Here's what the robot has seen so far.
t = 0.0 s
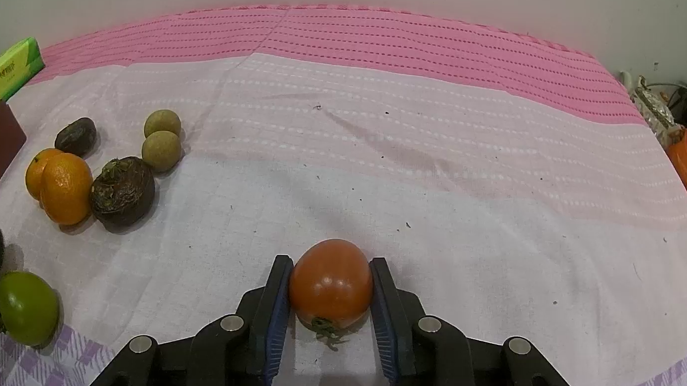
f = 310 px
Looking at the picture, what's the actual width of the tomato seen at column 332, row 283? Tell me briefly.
Something like 2.8 cm.
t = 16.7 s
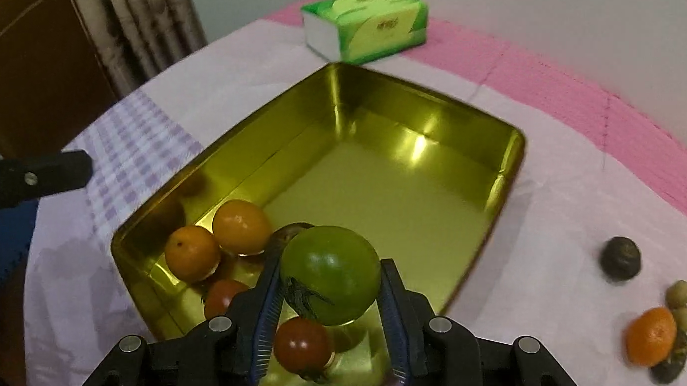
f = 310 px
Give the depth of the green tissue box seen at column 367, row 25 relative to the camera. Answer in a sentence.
It's about 30.4 cm away.
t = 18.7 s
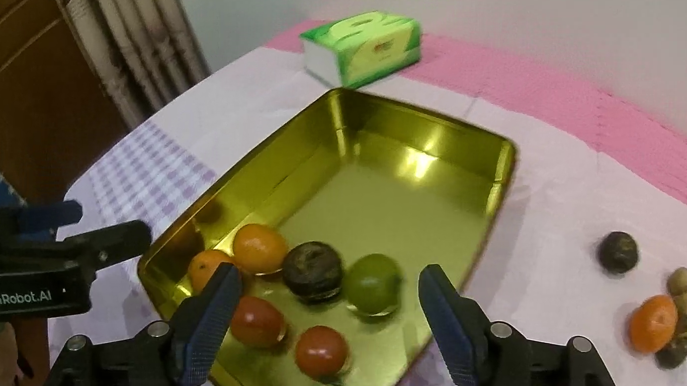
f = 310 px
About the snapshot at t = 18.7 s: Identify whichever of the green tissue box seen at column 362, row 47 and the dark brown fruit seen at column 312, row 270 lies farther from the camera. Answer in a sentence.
The green tissue box, it's more distant.
